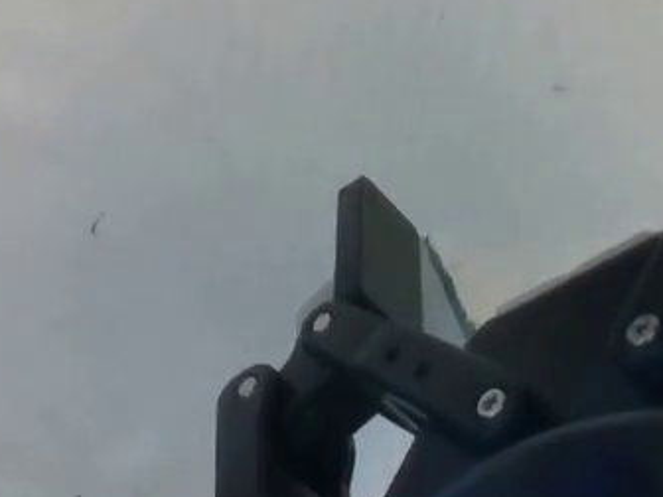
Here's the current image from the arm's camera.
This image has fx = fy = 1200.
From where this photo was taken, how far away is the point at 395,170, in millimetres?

Its depth is about 543 millimetres.

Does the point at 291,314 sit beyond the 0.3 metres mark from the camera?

yes

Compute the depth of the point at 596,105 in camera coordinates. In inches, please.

Roughly 20.1 inches from the viewpoint.

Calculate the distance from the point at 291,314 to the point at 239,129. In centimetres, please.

Straight line: 11.5 centimetres.

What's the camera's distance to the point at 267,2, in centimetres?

That's 49.2 centimetres.

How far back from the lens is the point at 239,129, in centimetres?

About 53.4 centimetres.

